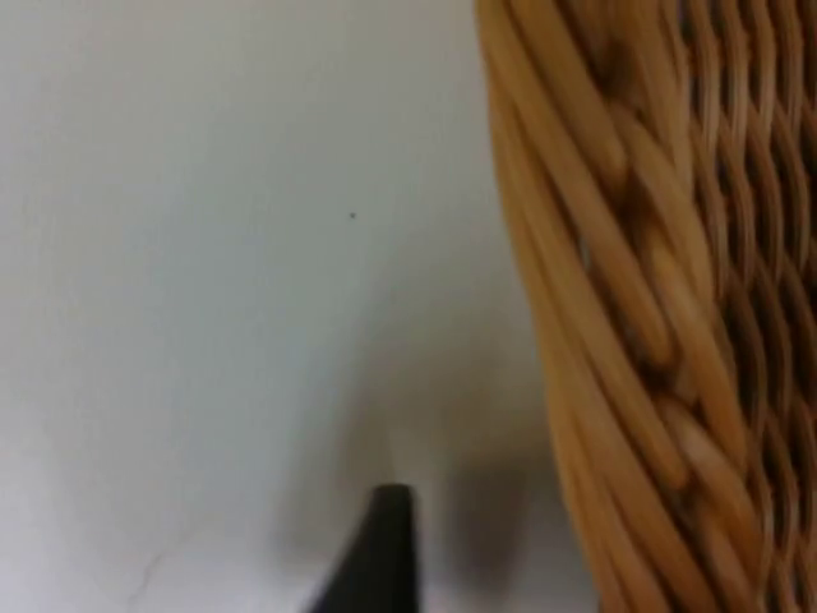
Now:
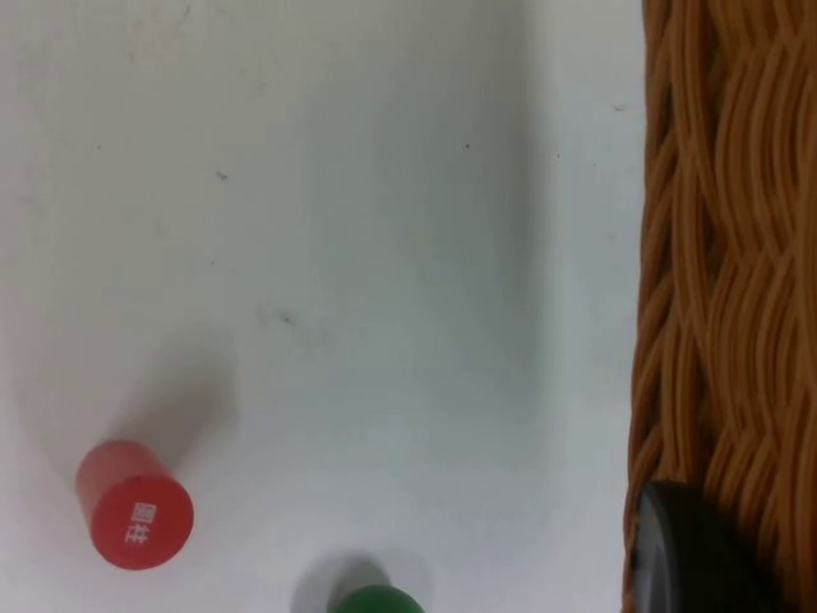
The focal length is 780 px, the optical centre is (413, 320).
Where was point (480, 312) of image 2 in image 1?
out of view
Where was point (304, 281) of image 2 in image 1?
out of view
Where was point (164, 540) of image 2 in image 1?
out of view
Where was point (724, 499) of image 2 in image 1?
moved
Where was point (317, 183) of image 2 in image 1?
out of view
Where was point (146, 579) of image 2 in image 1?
out of view
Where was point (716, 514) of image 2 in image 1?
on the gripper
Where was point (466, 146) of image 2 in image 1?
out of view
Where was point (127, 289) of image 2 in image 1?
out of view
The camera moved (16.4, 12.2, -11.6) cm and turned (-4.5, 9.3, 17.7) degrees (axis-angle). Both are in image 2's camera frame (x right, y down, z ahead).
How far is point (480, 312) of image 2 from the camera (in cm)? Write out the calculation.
Match in image 1: out of view, so can't triangulate
Depth ~ 35.3 cm
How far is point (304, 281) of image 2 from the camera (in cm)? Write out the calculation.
Match in image 1: out of view, so can't triangulate
Depth ~ 31.5 cm
